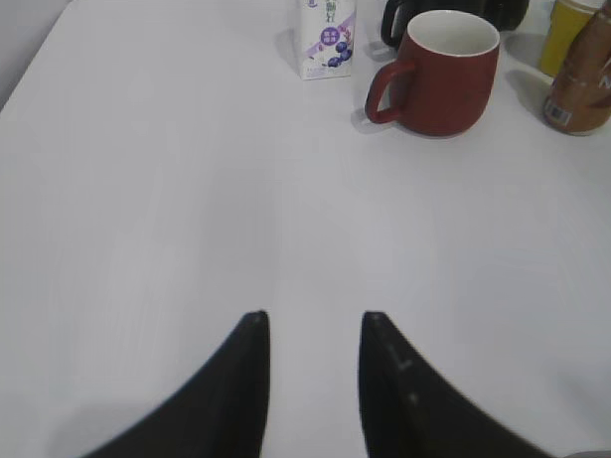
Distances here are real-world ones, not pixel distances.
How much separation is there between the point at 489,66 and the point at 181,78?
0.299 meters

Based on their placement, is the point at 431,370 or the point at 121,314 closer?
the point at 431,370

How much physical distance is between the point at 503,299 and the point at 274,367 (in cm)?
16.2

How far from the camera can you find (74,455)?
0.272m

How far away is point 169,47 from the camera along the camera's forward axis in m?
0.546

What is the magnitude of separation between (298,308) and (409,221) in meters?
0.117

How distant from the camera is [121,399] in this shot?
29.1 centimetres

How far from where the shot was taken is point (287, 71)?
0.517 m

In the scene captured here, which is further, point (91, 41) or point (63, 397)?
point (91, 41)

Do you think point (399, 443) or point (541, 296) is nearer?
point (399, 443)

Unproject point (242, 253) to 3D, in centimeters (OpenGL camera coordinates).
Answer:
(-4.6, -1.8, -36.1)

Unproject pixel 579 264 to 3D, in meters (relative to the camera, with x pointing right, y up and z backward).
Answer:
(0.198, -0.026, -0.358)

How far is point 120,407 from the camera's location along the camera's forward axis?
0.288 m

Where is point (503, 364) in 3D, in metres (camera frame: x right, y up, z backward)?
(0.122, -0.084, -0.308)

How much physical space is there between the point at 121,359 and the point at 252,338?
238mm

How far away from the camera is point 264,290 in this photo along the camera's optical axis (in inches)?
13.40

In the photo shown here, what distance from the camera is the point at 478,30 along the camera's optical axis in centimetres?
42.8

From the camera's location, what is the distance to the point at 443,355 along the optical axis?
1.022ft

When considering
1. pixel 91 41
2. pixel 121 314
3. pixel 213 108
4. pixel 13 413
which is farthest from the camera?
pixel 91 41

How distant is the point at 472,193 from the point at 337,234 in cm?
12.2

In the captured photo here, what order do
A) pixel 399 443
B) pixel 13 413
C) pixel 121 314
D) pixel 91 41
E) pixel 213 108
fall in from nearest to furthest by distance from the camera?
pixel 399 443
pixel 13 413
pixel 121 314
pixel 213 108
pixel 91 41

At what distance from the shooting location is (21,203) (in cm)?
39.1

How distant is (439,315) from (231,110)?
275 mm
